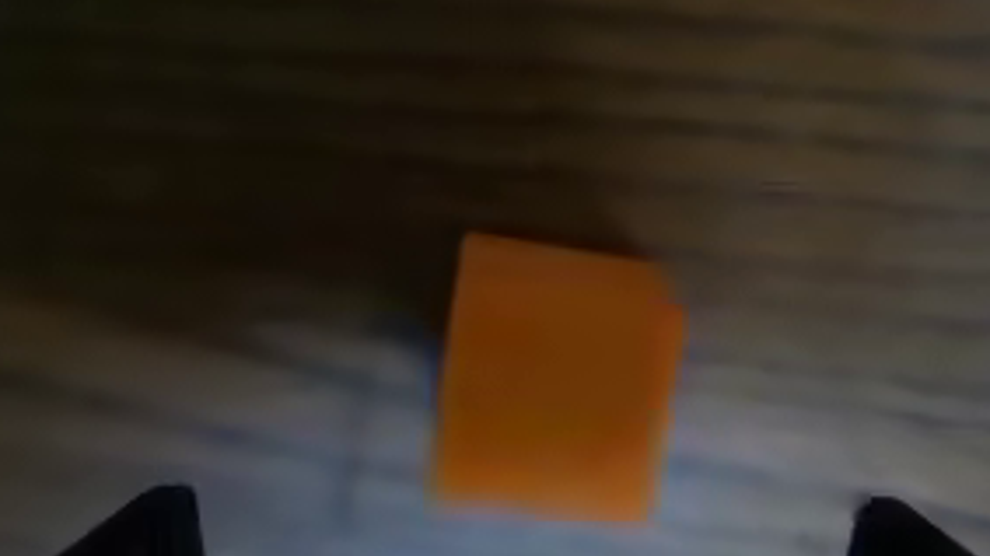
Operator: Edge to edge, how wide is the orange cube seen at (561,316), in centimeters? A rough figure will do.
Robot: 3 centimeters.
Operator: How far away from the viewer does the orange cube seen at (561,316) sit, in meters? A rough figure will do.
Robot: 0.13 meters.
